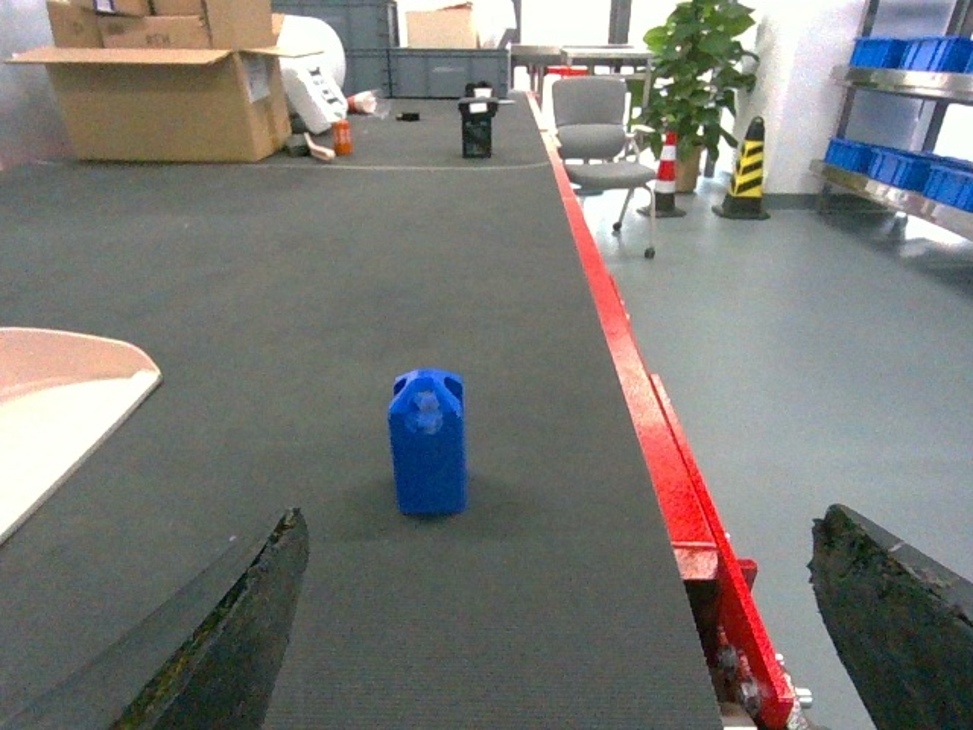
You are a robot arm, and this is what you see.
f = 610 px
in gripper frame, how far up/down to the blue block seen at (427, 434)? The gripper's vertical error to the blue block seen at (427, 434), expressed in its own frame, is 15.0 cm down.
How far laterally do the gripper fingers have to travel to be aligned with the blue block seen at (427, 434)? Taken left-right from the claw, the blue block seen at (427, 434) is located 5.5 cm left.
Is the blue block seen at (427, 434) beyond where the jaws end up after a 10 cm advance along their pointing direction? Yes
